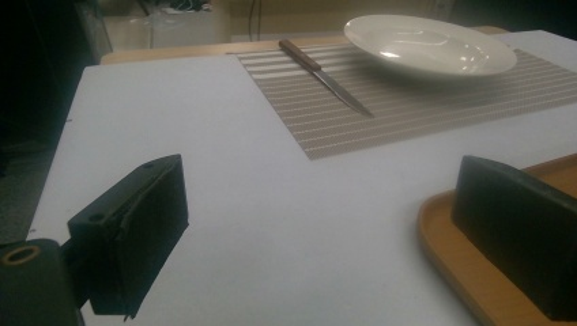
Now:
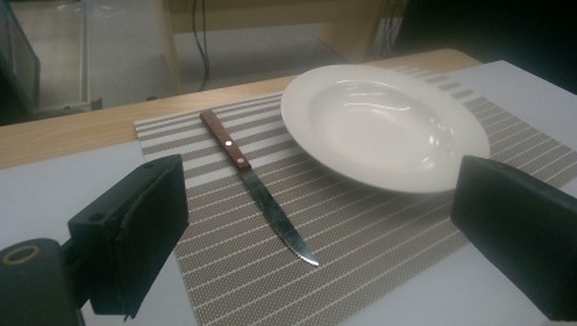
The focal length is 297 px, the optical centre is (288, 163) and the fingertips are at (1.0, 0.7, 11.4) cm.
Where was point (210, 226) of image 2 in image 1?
[292, 94]
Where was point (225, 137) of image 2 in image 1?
[300, 52]
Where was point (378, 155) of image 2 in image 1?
[422, 66]
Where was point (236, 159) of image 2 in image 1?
[310, 63]
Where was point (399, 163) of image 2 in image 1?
[439, 70]
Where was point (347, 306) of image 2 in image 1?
[396, 137]
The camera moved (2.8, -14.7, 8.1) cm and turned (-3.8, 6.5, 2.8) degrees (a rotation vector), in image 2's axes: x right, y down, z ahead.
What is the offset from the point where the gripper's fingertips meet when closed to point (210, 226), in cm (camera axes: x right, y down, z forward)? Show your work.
In image 1: (292, 94)
Lens distortion: small
With the camera's turn undone = (292, 94) rotated by (3.8, -6.5, -2.8) degrees = (254, 73)
Disparity in y = 73 − 226 = -153 px
Pixels from centre = 73 − 163 = -90 px
Depth = (focal length × move down − pixels from centre × move ahead) ÷ disparity = (297 × (-14.7) − (-90) × 8.1) ÷ (-153) = (-4365.9 − (-729)) ÷ (-153) = -3636.9 ÷ (-153) = 23.8 cm
Right of the camera = (x − centre x) × depth ÷ focal length = (210 − 288) × 23.8 ÷ 297 = -6.3 cm
Down from the camera = (y − centre y) × depth ÷ focal length = (226 − 163) × 23.8 ÷ 297 = 5.0 cm
Offset = (right, down, depth) − fingertips = (-6.3, 5.0, 23.8) − (1.0, 0.7, 11.4) = (-7.3, 4.3, 12.4) cm
Between the fingers? no
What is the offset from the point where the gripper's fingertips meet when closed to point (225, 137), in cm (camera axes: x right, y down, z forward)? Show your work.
In image 1: (300, 52)
Lens distortion: small
With the camera's turn undone = (300, 52) rotated by (3.8, -6.5, -2.8) degrees = (260, 29)
Disparity in y = 29 − 137 = -108 px
Pixels from centre = 29 − 163 = -134 px
Depth = (focal length × move down − pixels from centre × move ahead) ÷ disparity = (297 × (-14.7) − (-134) × 8.1) ÷ (-108) = (-4365.9 − (-1085.4)) ÷ (-108) = -3280.5 ÷ (-108) = 30.4 cm
Right of the camera = (x − centre x) × depth ÷ focal length = (225 − 288) × 30.4 ÷ 297 = -6.4 cm
Down from the camera = (y − centre y) × depth ÷ focal length = (137 − 163) × 30.4 ÷ 297 = -2.7 cm
Offset = (right, down, depth) − fingertips = (-6.4, -2.7, 30.4) − (1.0, 0.7, 11.4) = (-7.4, -3.4, 19.0) cm
Between the fingers? no
